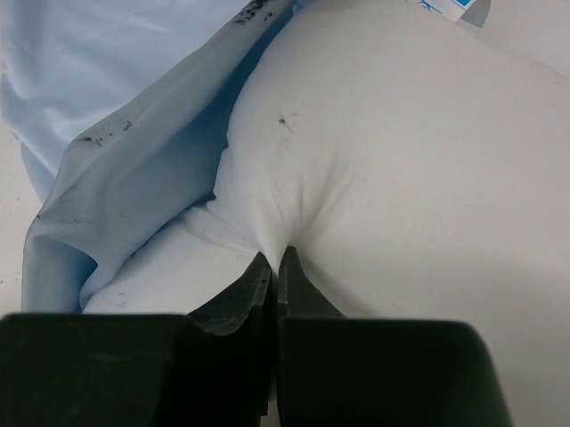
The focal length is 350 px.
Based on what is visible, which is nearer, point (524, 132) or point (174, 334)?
point (174, 334)

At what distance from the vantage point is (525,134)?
0.835ft

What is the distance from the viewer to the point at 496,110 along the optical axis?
254 millimetres

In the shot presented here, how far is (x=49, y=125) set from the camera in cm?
38.3

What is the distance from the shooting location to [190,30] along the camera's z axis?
0.367 metres

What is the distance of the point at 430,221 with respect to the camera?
0.771ft

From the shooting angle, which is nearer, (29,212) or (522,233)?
(522,233)

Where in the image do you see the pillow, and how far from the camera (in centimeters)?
[400,160], 23.7 centimeters

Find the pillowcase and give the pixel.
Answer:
(116, 134)

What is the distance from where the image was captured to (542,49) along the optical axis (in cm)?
29.4

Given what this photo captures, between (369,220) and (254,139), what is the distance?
0.090m

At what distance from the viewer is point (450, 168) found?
0.793 ft

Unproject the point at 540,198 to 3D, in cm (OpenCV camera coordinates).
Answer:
(17.5, -0.9, 24.5)

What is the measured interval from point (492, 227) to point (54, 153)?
41.7cm

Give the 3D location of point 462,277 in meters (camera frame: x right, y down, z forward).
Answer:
(0.112, 0.044, 0.229)

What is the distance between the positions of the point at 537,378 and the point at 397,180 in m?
0.153

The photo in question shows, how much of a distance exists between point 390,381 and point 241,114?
20.3cm

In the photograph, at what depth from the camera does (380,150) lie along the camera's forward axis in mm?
235

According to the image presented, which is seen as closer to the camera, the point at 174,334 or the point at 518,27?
the point at 174,334
